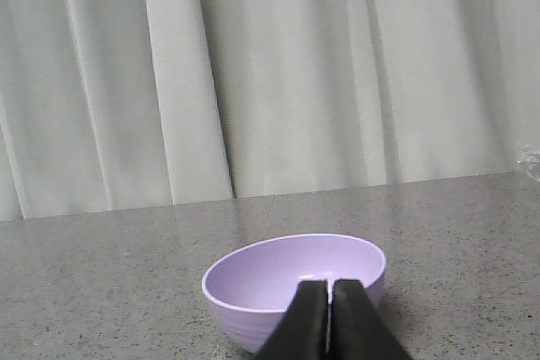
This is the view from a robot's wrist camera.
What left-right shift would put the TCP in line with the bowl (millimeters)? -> Left 46 mm
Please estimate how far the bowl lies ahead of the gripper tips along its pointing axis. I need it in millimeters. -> Roughly 277 mm
